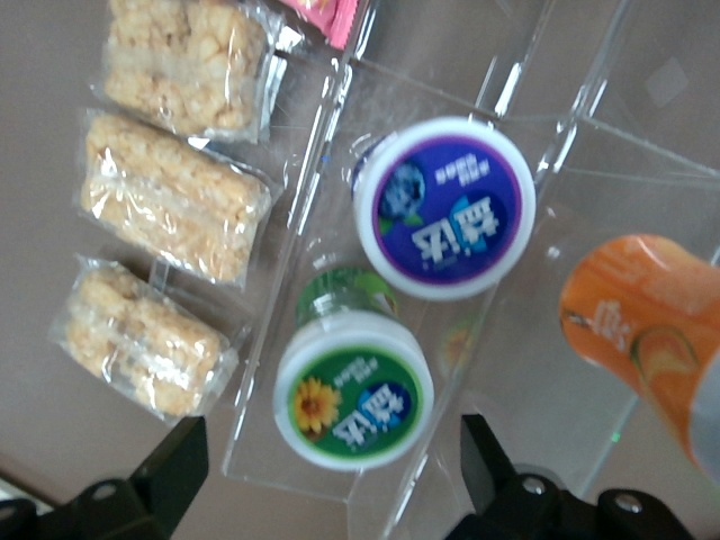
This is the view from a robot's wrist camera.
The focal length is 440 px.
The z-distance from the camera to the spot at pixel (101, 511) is 3.5 in.
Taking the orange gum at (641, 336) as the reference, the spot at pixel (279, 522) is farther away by 9.8 in.
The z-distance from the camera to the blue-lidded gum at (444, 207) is 4.9 in.
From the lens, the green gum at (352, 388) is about 5.6 in away.
